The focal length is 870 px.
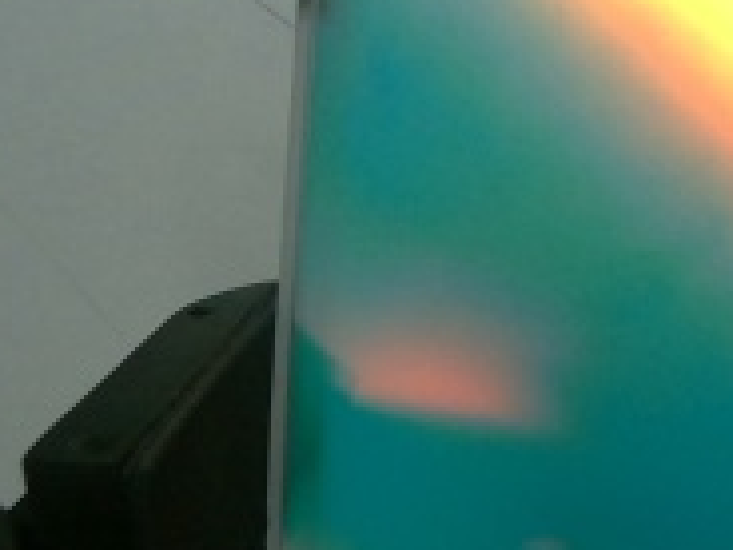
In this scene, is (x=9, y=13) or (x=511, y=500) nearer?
(x=511, y=500)

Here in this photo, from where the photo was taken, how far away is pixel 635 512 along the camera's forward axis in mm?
77

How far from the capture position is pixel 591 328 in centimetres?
8.0

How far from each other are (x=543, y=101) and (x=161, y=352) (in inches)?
1.66

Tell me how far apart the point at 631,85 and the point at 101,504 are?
5.8 cm

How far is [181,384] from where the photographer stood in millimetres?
74

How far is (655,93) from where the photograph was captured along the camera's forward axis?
80 mm

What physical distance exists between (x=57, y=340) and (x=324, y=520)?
0.17m

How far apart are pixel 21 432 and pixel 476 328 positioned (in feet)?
0.57

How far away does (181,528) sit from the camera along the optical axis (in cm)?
6.9

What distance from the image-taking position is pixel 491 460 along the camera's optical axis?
0.08 meters

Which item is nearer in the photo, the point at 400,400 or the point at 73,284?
the point at 400,400

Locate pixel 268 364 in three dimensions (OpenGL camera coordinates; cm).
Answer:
(-0.9, -0.8, -8.4)

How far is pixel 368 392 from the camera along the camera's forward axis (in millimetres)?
82

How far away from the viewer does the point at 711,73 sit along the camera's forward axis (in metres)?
0.08

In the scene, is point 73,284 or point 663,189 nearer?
point 663,189

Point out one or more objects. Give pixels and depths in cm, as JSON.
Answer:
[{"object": "phone case", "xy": [631, 308], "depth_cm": 7.9}]

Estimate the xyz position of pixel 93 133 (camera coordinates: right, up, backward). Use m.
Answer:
(-0.075, 0.040, -0.265)
